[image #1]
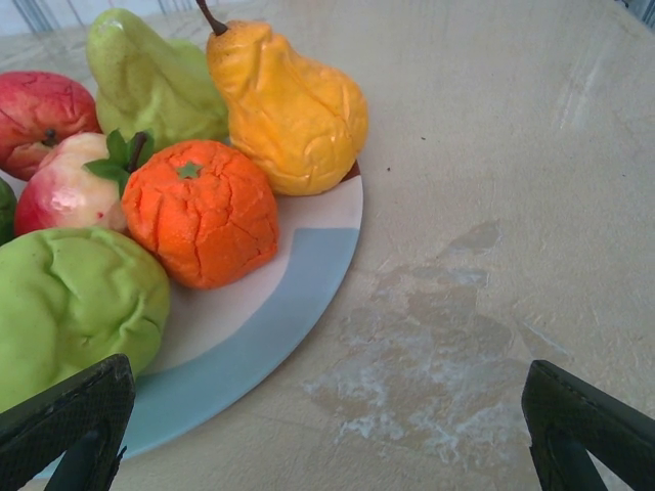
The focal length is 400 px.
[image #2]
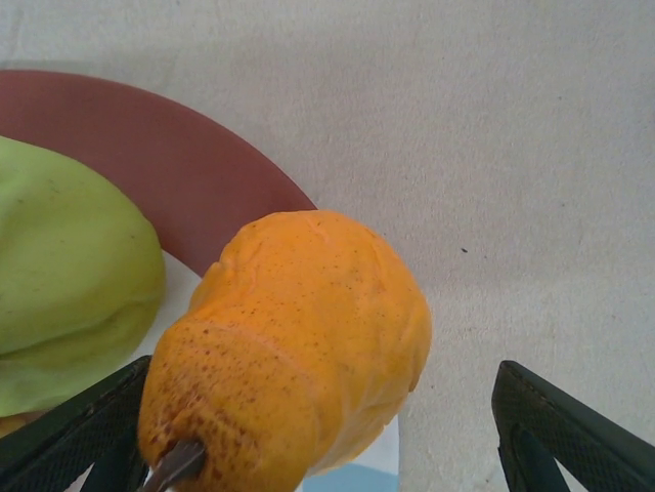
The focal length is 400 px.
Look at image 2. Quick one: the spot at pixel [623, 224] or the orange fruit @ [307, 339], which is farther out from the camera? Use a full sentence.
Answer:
From the camera's viewpoint, the farther of the orange fruit @ [307, 339] and the spot at pixel [623, 224] is the spot at pixel [623, 224].
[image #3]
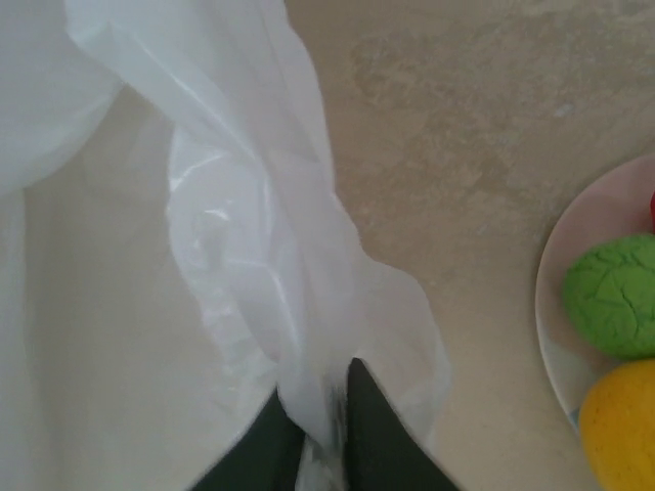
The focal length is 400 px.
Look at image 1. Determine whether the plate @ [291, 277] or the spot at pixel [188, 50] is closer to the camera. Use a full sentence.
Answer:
Of the plate @ [291, 277] and the spot at pixel [188, 50], nearest the camera position is the plate @ [291, 277].
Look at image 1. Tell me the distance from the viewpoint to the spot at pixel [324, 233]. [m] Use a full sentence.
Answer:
The spot at pixel [324, 233] lies at roughly 0.193 m from the camera.
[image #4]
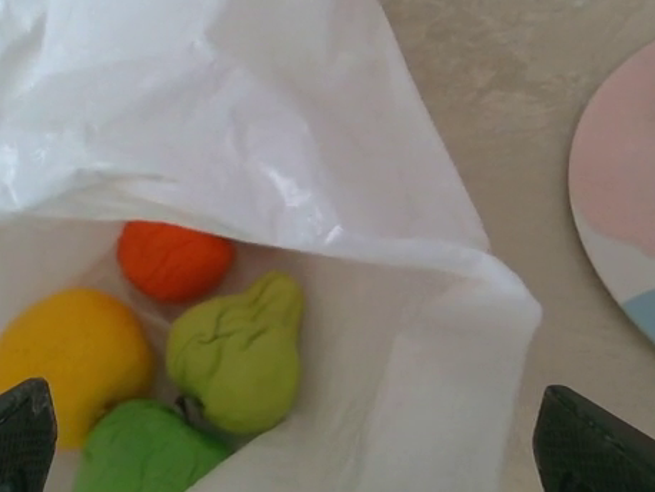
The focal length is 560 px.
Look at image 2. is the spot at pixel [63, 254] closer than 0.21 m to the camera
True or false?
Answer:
true
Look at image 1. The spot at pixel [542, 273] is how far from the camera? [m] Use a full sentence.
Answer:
The estimated depth of the spot at pixel [542, 273] from the camera is 0.172 m.
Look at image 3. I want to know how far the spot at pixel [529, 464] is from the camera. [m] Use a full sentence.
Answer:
The distance between the lens and the spot at pixel [529, 464] is 0.235 m.
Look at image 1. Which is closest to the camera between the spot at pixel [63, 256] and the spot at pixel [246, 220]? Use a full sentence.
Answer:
Comparing the spot at pixel [63, 256] and the spot at pixel [246, 220], the smaller distance from the camera belongs to the spot at pixel [63, 256].
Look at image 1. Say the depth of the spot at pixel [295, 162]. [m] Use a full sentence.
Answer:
The distance between the camera and the spot at pixel [295, 162] comes out to 0.178 m.
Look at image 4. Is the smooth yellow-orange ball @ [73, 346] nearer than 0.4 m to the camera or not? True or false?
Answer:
true
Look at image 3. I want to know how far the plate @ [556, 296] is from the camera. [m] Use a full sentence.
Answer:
Measured from the camera, the plate @ [556, 296] is 0.258 m away.
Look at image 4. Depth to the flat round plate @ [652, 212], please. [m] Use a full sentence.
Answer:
Looking through the camera, the flat round plate @ [652, 212] is about 0.301 m away.
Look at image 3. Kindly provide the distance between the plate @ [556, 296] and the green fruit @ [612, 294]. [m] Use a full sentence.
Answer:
The segment joining the plate @ [556, 296] and the green fruit @ [612, 294] has a length of 0.058 m.
